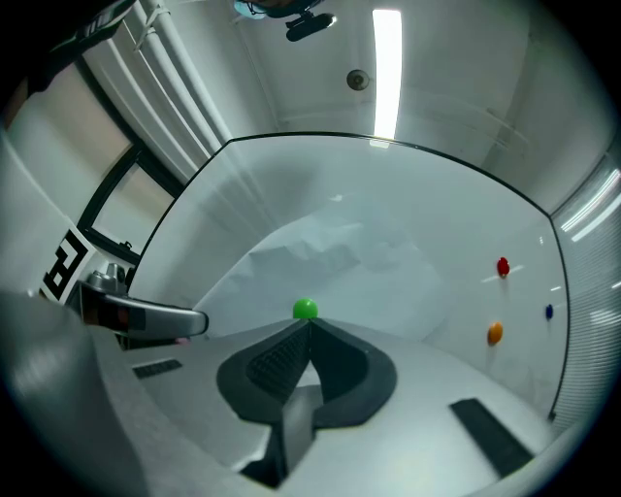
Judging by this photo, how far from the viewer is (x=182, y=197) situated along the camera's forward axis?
0.34 m

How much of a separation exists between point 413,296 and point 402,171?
0.23m

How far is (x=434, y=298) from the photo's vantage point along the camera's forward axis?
0.463ft

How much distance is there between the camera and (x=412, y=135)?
1.22m

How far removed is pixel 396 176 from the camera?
231mm

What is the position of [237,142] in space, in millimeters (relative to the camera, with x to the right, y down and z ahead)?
(-262, -369, 424)

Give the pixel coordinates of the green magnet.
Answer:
(305, 309)

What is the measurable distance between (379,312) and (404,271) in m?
0.06

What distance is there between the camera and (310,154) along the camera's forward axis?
29.7 cm

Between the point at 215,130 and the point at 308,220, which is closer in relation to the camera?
the point at 308,220

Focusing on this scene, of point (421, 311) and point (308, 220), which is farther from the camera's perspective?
point (308, 220)

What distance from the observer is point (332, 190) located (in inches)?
9.32

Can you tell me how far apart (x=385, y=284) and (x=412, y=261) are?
1.95 inches

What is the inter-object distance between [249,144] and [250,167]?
155 millimetres

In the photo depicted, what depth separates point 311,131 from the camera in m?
0.35

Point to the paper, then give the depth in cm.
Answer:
[340, 261], 17.5 cm

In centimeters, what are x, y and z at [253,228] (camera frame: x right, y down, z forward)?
(-9.4, -2.9, 23.0)

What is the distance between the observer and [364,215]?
0.20 meters

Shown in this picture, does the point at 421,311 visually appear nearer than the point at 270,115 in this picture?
Yes
